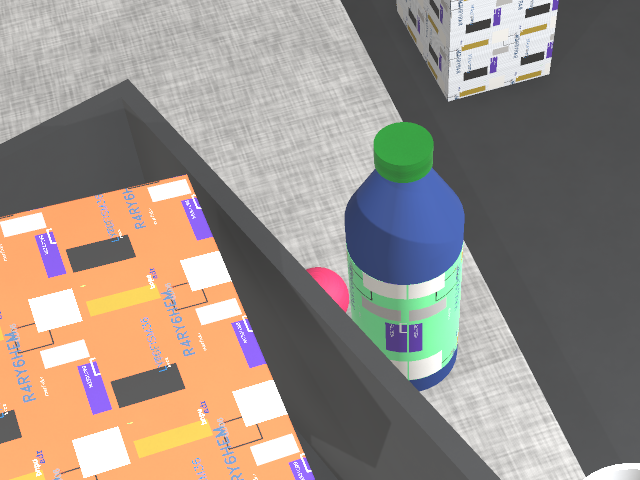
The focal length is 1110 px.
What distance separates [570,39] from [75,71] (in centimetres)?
138.5

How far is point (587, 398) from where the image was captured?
1.596 meters

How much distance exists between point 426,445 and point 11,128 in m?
0.496

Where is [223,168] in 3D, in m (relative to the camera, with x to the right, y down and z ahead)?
(-0.070, -0.052, 0.806)

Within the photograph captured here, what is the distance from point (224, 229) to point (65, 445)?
160 mm

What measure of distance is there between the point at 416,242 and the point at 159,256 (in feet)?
0.457

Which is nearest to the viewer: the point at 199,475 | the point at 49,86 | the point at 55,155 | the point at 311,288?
the point at 199,475

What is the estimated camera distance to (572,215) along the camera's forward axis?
1.809m

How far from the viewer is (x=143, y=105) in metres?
0.607

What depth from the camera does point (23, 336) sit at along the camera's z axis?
0.476m

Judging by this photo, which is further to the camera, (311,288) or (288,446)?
(311,288)

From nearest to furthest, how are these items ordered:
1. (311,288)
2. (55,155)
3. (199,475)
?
(199,475)
(311,288)
(55,155)

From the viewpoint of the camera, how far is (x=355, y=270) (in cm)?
60.7

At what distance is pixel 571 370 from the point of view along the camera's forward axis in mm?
1627

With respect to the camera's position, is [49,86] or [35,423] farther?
[49,86]

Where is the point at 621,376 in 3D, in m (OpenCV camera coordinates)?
(0.439, 0.199, 1.615)

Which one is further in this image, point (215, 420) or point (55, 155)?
point (55, 155)

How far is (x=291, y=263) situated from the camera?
53.2cm

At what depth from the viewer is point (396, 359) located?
2.133 ft

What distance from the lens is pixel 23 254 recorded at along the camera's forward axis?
0.498 metres

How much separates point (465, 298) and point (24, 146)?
296mm

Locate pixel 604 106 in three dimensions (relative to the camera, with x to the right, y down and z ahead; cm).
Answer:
(50.3, -23.6, 195.9)

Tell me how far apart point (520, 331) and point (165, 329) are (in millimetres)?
1247
